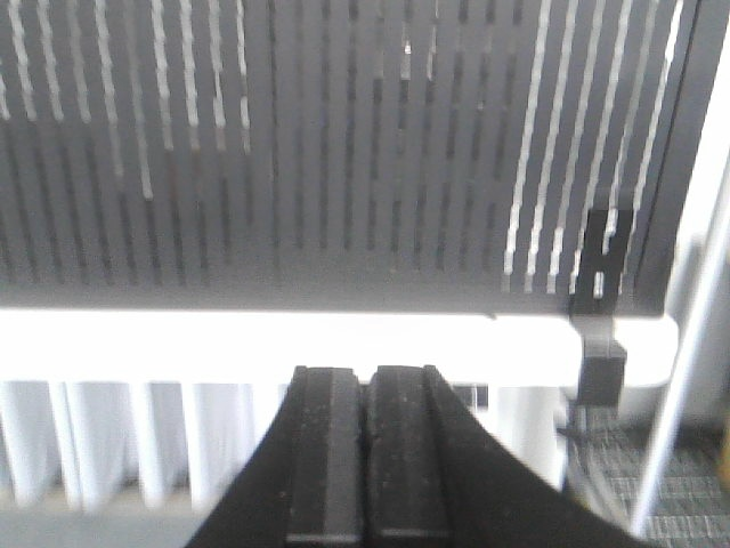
800 millimetres: is the spot at (370, 80) farther than that from the camera?
nope
Estimate how far from the lens the spot at (522, 220) is. Measure in millimeters.
Somewhere near 387 millimetres.
Say the depth of the spot at (395, 521). Measure in millimeters.
72 millimetres.
For the spot at (139, 268) and the spot at (184, 19), whose distance to the camera is larger?
The spot at (139, 268) sits farther back.
